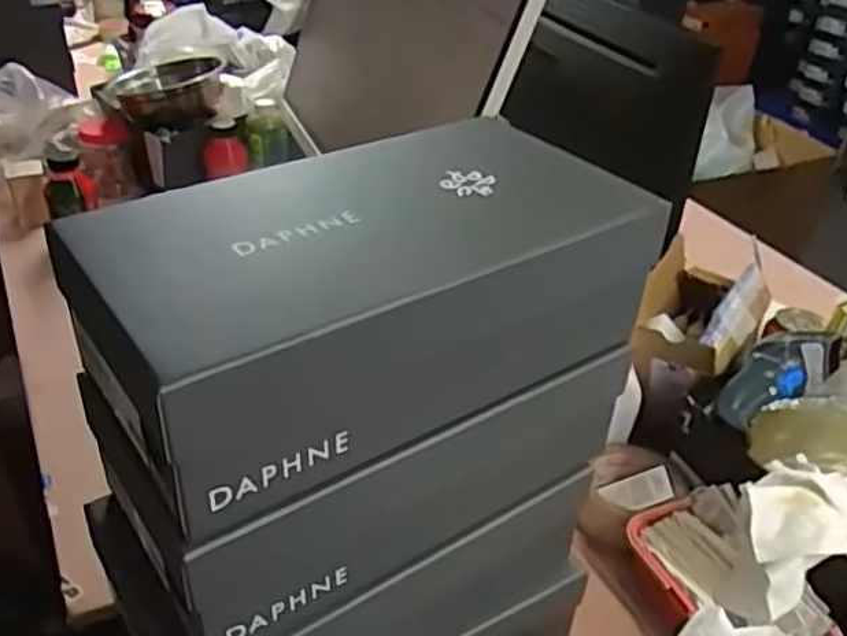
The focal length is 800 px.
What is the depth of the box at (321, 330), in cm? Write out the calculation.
Endpoints: (133, 441), (664, 199)
True size ~ 32.7 cm
Apparent size = sqrt((664 - 133)**2 + (441 - 199)**2) = 584 px
Distance = focal length * true size / apparent size = 800 * 32.7 / 584 = 44.8 cm
